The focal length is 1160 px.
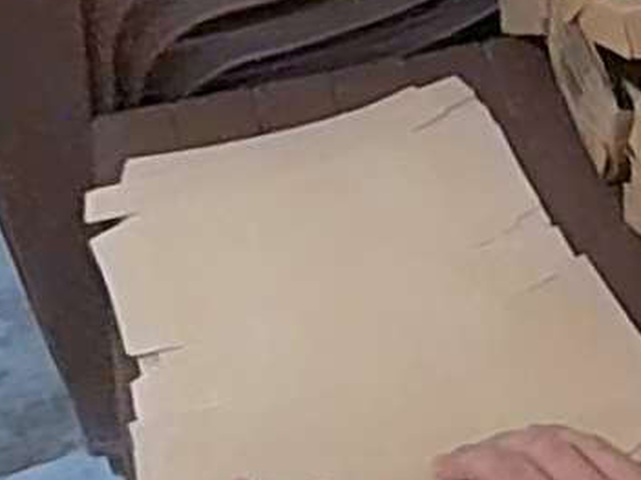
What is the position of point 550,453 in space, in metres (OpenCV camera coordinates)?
(0.104, 0.098, 0.520)

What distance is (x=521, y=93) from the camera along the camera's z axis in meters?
0.795

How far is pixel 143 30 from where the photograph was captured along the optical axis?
0.836 meters

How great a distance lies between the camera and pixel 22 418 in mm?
1453

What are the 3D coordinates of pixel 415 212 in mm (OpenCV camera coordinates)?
(58, -17, 714)

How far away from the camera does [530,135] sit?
30.04 inches

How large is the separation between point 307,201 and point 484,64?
0.195m

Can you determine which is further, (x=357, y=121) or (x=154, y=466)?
(x=357, y=121)

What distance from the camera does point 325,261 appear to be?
70.2 centimetres

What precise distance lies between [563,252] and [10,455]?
93.3cm

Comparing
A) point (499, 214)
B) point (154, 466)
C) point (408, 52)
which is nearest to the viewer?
point (154, 466)

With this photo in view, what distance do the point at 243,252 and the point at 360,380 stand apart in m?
0.126

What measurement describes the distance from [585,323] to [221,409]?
0.202m

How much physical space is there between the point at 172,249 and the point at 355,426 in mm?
179

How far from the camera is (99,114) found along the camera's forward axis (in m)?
0.858

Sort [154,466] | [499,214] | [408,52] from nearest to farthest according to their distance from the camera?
[154,466]
[499,214]
[408,52]

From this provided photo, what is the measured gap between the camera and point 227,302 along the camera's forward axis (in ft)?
2.268

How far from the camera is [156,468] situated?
0.616m

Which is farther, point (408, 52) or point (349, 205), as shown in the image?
point (408, 52)

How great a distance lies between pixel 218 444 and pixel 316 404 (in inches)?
2.13

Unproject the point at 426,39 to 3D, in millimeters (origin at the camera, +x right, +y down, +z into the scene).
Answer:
(78, -149, 860)

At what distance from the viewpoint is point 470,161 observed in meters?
0.734
